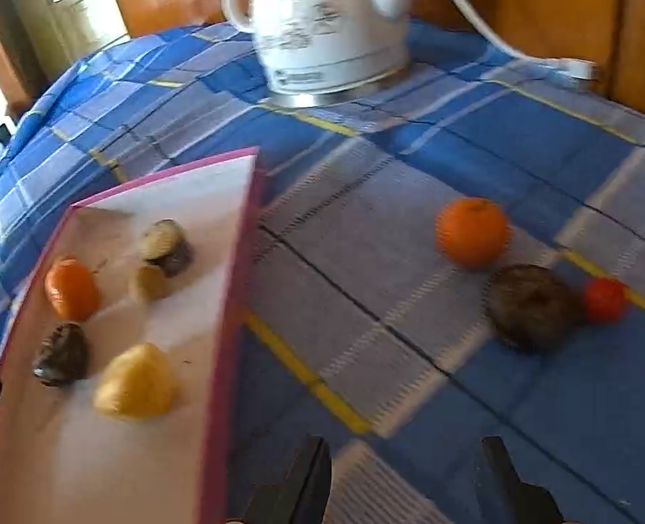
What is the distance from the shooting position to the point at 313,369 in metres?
0.220

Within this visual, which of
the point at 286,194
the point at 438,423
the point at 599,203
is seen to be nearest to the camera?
the point at 438,423

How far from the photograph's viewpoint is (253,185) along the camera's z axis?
30.2 centimetres

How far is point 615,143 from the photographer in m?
0.294

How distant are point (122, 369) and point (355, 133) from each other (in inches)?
9.73

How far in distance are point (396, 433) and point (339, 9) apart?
343 mm

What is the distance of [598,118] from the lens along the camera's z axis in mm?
321

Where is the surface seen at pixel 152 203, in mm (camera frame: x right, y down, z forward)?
(-144, -52, 355)

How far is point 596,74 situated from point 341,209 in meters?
0.304

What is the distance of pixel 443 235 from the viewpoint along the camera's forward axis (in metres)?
0.234

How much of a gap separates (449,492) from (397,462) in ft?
0.089

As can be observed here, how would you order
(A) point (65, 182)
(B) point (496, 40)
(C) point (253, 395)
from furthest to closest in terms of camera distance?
(A) point (65, 182) > (B) point (496, 40) > (C) point (253, 395)

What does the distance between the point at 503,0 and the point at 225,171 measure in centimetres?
34.2

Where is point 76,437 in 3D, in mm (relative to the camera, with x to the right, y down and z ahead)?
(-153, 97, 224)

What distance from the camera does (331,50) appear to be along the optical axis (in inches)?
14.73

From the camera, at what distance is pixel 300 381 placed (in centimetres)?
21.7

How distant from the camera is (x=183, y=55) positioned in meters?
0.719

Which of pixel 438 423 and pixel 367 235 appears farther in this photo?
pixel 367 235

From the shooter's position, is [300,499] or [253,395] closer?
[300,499]

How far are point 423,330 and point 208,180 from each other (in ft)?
0.689

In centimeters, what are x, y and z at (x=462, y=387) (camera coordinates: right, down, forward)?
(6.6, 5.9, 19.6)

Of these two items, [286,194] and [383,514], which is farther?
[286,194]

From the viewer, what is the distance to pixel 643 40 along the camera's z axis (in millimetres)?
297
